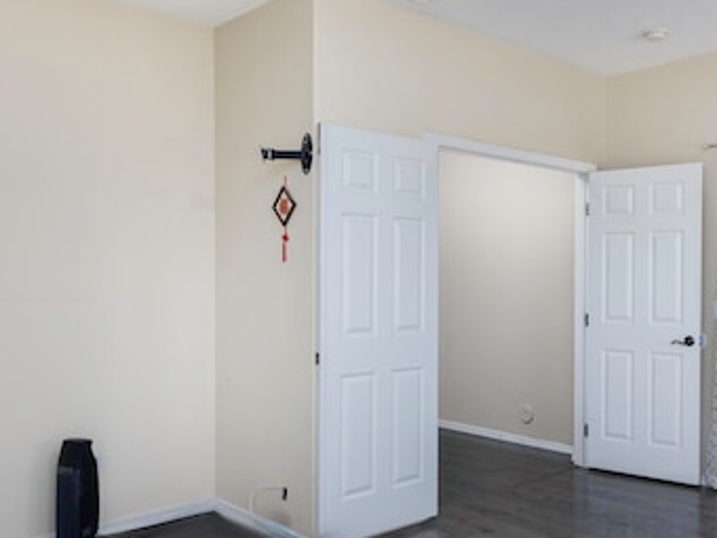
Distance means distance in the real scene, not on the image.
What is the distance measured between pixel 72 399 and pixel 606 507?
120 inches

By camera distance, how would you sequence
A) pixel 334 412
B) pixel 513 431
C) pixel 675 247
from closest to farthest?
1. pixel 334 412
2. pixel 675 247
3. pixel 513 431

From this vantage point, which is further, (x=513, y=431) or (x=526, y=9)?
(x=513, y=431)

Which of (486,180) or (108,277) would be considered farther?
(486,180)

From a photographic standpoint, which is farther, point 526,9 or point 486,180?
point 486,180

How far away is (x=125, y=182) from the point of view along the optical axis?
4211 mm

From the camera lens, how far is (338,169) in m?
3.78

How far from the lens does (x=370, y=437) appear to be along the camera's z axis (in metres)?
3.93

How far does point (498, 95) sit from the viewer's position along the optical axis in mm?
4646

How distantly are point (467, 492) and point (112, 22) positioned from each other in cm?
346

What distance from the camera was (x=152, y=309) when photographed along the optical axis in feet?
14.2

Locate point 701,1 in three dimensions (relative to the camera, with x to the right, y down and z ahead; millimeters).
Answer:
(1848, -1446, 3820)

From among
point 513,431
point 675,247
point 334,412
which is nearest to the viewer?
point 334,412

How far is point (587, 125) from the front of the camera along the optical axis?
207 inches

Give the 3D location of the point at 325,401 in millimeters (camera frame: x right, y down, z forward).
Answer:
(-154, 666, 3754)

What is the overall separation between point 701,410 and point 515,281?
1.84 m

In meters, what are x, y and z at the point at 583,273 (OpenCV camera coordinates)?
(1.64, 0.03, 5.24)

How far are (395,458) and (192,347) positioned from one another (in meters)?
1.37

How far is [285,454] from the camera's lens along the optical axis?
13.0 feet

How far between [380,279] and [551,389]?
2393 millimetres

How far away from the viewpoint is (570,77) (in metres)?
5.12

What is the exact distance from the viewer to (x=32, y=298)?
3.91 metres

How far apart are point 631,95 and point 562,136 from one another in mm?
680
